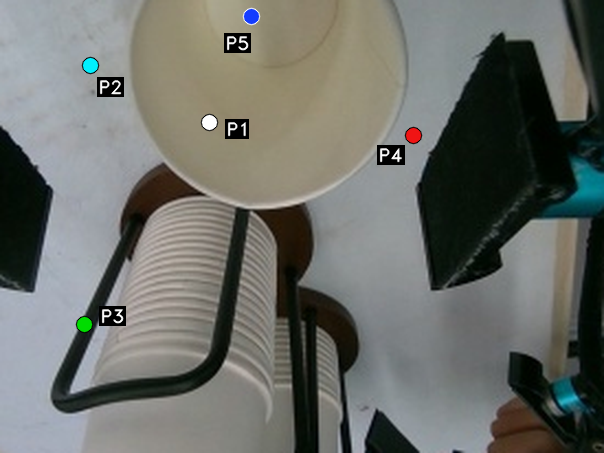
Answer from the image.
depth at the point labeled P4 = 23.8 cm
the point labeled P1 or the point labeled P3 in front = The point labeled P1
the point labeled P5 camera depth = 20.0 cm
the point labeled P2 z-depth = 20.9 cm
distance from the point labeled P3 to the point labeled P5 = 14.6 cm
